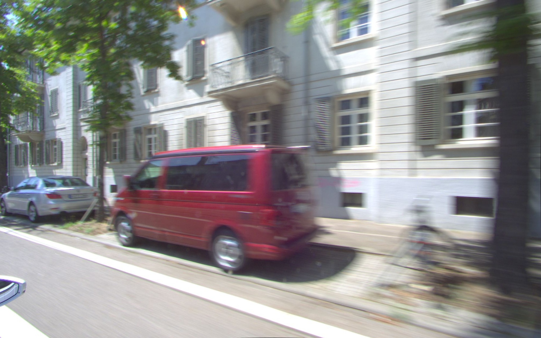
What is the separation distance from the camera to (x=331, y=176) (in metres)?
8.98

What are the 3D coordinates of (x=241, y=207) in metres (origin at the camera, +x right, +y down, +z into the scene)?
(-0.45, 0.49, 4.18)

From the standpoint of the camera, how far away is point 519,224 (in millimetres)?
3124

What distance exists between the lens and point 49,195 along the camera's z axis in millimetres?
8597

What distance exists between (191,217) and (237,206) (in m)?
1.06

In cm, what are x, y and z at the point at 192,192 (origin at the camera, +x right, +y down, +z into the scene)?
(-136, 31, 482)

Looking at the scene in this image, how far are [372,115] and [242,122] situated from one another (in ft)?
16.1

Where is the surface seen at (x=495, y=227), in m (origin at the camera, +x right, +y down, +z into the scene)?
(2.68, 0.61, 3.29)

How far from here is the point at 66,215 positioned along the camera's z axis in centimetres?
1051

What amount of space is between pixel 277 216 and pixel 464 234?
528 centimetres

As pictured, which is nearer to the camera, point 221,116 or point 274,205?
point 274,205

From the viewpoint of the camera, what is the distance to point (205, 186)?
182 inches

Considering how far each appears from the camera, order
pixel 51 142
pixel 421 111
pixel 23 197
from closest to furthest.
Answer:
pixel 421 111 < pixel 23 197 < pixel 51 142

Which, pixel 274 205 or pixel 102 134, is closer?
pixel 274 205

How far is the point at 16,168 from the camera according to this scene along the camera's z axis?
77.1 ft

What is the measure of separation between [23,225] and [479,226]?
1297 centimetres

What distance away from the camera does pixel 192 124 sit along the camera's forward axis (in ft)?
41.9

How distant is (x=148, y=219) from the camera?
5.48 m

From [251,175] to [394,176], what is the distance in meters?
5.22

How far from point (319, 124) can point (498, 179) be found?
606 centimetres

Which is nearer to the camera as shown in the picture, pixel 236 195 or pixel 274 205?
pixel 274 205

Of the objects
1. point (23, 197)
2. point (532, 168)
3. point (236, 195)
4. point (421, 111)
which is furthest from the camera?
point (23, 197)

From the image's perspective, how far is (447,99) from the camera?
7242 millimetres
